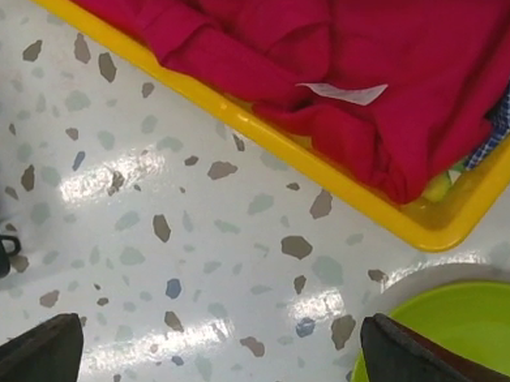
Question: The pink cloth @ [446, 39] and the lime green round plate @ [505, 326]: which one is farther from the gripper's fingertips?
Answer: lime green round plate

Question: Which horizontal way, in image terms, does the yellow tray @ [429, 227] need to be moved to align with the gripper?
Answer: left

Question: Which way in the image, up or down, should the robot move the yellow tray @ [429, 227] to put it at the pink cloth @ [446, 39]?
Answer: up

